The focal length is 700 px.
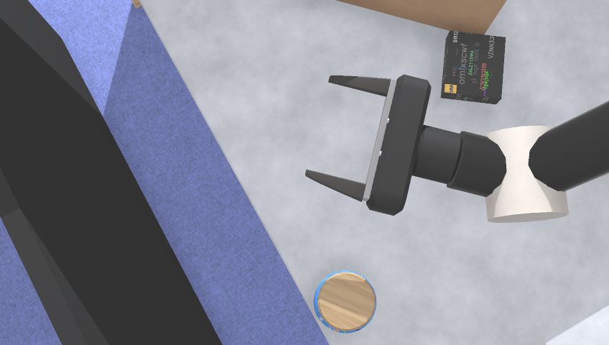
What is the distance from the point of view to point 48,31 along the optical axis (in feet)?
4.949

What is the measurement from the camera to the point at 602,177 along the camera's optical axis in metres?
0.864

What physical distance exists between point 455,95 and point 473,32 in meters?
0.088

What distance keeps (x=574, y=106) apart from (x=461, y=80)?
0.152 m

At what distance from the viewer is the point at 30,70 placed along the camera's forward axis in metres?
1.084

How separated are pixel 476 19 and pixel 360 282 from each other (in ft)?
1.167

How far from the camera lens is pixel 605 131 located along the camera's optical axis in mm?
619

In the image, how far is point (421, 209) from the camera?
0.856m

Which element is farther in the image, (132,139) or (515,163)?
(132,139)

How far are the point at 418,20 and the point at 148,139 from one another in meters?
0.884

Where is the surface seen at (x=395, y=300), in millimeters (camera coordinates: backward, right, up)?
(-835, 108, -152)

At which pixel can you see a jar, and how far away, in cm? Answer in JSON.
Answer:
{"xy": [345, 302], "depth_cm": 72.4}

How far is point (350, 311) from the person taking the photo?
2.368 feet

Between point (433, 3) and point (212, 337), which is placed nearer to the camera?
point (433, 3)

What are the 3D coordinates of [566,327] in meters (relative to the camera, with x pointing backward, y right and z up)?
(-0.830, 0.310, -0.183)

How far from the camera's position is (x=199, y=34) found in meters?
0.900

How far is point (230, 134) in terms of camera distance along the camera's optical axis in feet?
2.868

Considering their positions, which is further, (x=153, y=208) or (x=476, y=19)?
(x=153, y=208)
